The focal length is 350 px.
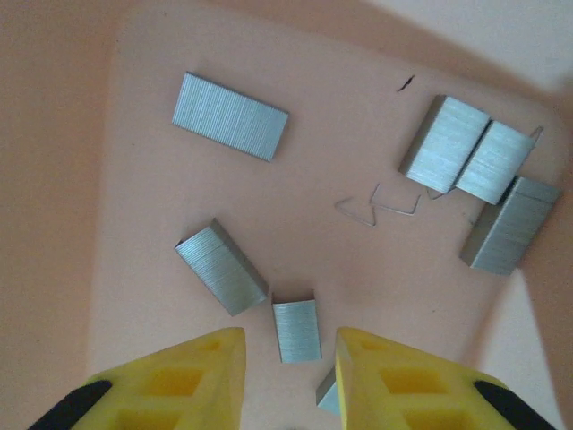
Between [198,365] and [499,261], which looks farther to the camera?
[499,261]

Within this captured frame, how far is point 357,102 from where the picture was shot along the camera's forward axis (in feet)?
0.279

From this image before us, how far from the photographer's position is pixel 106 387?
6.2cm

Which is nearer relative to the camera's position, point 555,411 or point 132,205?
point 132,205

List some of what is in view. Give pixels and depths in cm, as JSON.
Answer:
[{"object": "staples", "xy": [230, 116], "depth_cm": 8.2}]

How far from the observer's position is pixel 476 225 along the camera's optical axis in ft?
0.312

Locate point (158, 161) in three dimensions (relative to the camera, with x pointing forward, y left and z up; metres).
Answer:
(0.093, 0.035, 0.013)

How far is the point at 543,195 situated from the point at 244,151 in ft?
0.248

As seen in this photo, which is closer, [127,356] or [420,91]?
[420,91]

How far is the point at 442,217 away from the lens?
9.5 cm

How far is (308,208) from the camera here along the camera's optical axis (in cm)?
9.6

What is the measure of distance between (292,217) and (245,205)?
13 millimetres

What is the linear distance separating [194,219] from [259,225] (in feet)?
0.060

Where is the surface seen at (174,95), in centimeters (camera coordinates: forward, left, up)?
(8.7, 2.9, 2.9)

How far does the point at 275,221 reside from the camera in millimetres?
98

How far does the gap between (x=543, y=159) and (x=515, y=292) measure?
0.041 metres

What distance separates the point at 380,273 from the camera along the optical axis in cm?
10.3

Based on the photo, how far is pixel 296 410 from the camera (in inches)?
4.85
